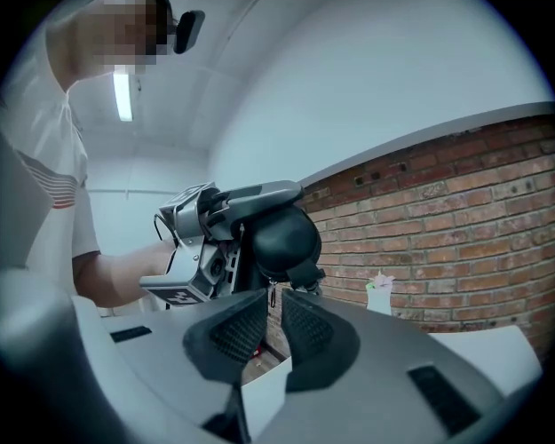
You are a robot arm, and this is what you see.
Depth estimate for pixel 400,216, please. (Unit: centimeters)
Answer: about 41.4 cm
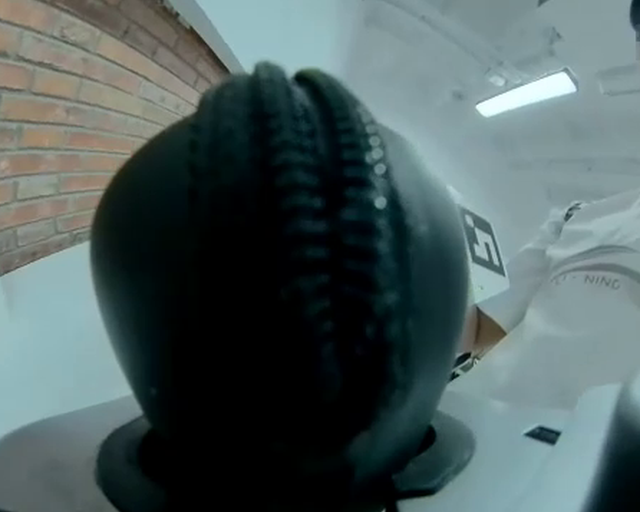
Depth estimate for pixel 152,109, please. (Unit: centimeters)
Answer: about 49.1 cm
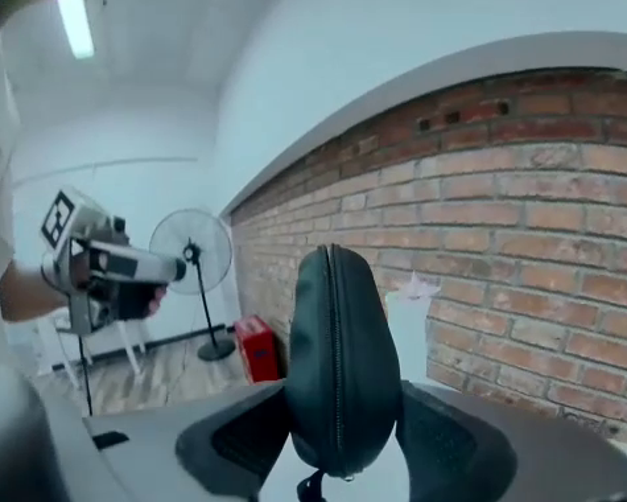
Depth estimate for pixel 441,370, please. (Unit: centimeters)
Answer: about 40.0 cm
